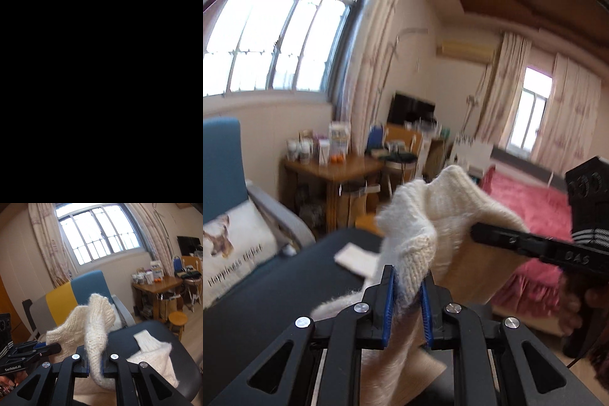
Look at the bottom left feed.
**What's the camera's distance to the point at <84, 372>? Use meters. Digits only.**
0.062

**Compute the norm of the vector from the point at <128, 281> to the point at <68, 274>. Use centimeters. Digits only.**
85.7

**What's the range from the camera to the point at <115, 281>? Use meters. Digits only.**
1.349

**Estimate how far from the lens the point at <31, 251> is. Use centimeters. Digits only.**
101.9

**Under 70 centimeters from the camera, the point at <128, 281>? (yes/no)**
no

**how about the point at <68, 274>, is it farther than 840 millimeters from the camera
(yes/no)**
yes

